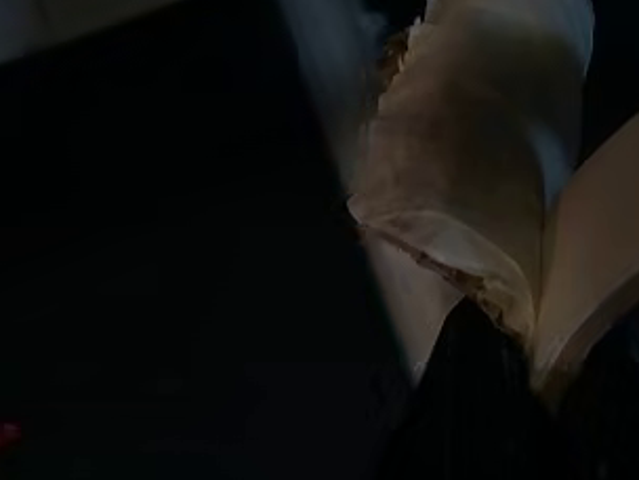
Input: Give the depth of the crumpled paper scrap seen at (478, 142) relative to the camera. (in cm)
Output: approx. 10.0cm
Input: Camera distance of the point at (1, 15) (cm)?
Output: approx. 64.1cm
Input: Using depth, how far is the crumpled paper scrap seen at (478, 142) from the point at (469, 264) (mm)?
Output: approx. 17mm
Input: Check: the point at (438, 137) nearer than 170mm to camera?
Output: yes
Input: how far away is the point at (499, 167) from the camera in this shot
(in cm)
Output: approx. 9.8cm
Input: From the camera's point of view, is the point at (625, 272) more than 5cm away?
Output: yes
